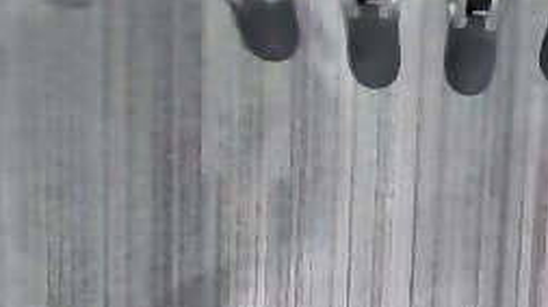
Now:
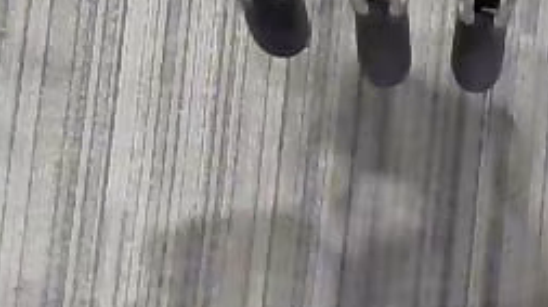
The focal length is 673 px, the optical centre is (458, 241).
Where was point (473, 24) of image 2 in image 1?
on the gripper
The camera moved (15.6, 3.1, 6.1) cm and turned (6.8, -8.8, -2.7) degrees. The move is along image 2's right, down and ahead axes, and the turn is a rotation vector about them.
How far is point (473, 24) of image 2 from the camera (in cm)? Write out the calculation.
Match in image 1: it moves with the camera, so can't triangulate
Estimated depth ~ 17.2 cm
